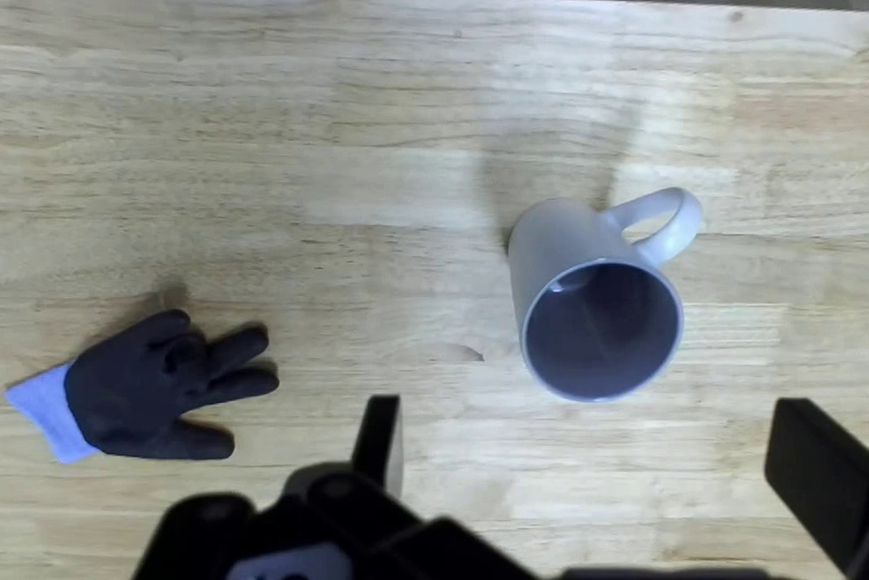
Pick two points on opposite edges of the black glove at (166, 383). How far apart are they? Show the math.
Actual size ≈ 14.7 cm
Endpoints: (63, 381), (277, 387)
Size in the image = √((277 - 63)² + (387 - 381)²) = 214 px
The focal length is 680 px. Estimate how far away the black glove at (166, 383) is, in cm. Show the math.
Distance from the camera = focal length × actual size / size in the image = 680 × 14.7 / 214 = 46.7 cm
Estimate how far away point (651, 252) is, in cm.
35.3
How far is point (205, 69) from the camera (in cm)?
40.2
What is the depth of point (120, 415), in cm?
49.1
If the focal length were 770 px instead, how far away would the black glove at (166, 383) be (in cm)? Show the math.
Distance from the camera = focal length × actual size / size in the image = 770 × 14.7 / 214 = 52.9 cm
